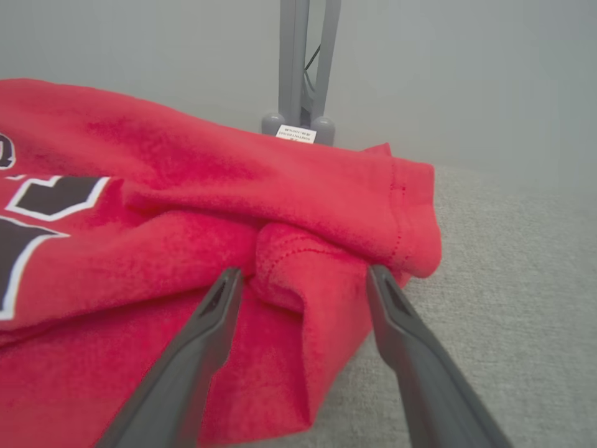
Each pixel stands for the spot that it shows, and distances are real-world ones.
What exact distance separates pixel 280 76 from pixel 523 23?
299 mm

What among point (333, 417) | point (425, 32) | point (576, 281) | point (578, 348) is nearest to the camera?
point (333, 417)

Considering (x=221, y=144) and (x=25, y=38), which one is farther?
(x=25, y=38)

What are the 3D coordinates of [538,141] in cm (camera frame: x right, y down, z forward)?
(35.7, -12.3, 45.5)

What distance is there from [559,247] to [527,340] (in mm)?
75

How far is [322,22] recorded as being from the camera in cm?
39.5

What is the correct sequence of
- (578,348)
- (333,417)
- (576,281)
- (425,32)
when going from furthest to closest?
(425,32)
(576,281)
(578,348)
(333,417)

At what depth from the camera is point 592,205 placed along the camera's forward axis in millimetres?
201

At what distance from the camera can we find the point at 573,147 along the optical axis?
1.484 feet

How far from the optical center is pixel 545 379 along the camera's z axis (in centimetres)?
11.0

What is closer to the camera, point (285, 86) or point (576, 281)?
point (576, 281)

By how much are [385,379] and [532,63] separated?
1.520 feet

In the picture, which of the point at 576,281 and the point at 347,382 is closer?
the point at 347,382

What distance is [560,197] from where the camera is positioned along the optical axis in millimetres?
203

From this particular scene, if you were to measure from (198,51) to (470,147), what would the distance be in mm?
418

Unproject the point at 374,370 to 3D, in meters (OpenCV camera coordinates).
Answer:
(0.027, 0.052, 0.105)

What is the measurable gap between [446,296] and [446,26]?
0.38 metres

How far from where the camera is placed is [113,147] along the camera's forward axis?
14.6 centimetres

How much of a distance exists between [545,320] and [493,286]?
2.5 cm

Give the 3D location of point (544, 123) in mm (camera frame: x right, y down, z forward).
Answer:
(350, -143, 436)

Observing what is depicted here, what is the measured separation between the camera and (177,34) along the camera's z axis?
1.341 feet

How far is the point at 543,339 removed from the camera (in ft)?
0.40

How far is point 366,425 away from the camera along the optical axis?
0.303 feet
